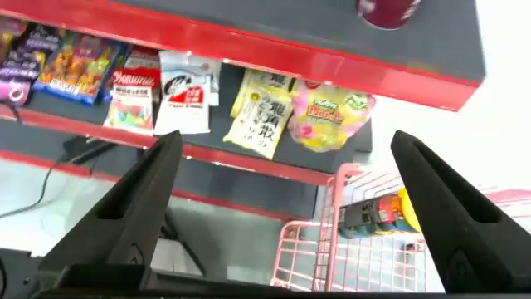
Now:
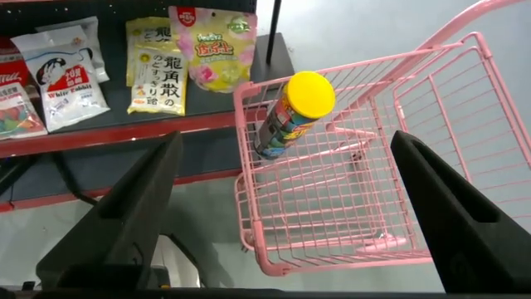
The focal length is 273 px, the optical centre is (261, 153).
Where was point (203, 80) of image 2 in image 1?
[301, 134]
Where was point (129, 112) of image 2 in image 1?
[224, 140]
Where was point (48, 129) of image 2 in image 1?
[155, 131]
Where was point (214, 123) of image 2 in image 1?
[294, 175]
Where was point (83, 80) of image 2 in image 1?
[198, 101]
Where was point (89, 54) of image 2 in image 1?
[210, 79]
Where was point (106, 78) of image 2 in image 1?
[216, 103]
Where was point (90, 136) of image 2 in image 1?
[184, 148]
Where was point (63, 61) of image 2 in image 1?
[189, 80]
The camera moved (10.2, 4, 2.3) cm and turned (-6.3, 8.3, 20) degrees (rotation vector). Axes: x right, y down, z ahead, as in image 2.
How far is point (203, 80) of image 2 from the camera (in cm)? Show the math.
Match in image 1: (301, 134)
Lens distortion: small
With the camera's turn undone = (301, 134) rotated by (6.3, -8.3, -20) degrees = (248, 98)
Shift in x = 248 − 203 = 45 px
Pixels from centre = 248 − 261 = -13 px
Depth = (focal length × move right − pixels from centre × move ahead) ÷ shift = (273 × 10.2 − (-13) × 2.3) ÷ 45 = (2784.6 − (-29.9)) ÷ 45 = 2814.5 ÷ 45 = 62.5 cm
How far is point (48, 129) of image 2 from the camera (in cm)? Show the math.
Match in image 1: (155, 131)
Lens distortion: small
With the camera's turn undone = (155, 131) rotated by (6.3, -8.3, -20) degrees = (99, 146)
Shift in x = 99 − 48 = 51 px
Pixels from centre = 99 − 261 = -162 px
Depth = (focal length × move right − pixels from centre × move ahead) ÷ shift = (273 × 10.2 − (-162) × 2.3) ÷ 51 = (2784.6 − (-372.6)) ÷ 51 = 3157.2 ÷ 51 = 61.9 cm
